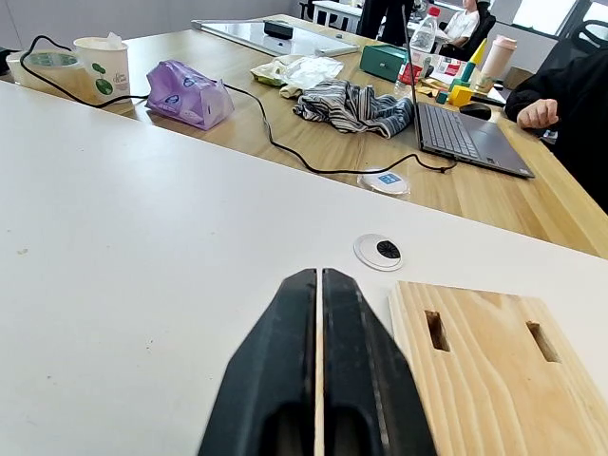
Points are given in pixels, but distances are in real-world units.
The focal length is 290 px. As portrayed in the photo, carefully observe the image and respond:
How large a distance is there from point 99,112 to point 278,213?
13.71 inches

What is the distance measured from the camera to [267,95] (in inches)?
26.99

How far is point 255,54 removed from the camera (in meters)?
0.932

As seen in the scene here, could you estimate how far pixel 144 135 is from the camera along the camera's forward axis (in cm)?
43.1

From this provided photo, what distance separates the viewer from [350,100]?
2.094 ft

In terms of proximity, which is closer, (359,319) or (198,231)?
(359,319)

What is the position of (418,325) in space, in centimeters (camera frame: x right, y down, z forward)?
(8.3, 5.9, 23.0)

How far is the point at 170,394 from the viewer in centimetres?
19.8

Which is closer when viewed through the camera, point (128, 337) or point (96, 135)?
point (128, 337)

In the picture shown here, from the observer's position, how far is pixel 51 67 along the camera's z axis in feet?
1.509

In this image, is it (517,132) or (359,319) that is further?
(517,132)

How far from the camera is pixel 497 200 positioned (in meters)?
0.537

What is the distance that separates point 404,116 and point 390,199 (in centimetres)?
33.9

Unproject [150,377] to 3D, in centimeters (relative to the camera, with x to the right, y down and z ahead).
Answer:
(-11.5, 8.9, 20.3)

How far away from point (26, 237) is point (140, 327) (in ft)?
0.502

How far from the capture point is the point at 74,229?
28.3 cm

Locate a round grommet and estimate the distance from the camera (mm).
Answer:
[377, 251], 348 mm

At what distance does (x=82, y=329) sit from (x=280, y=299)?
22.3cm

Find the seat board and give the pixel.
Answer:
(494,371)
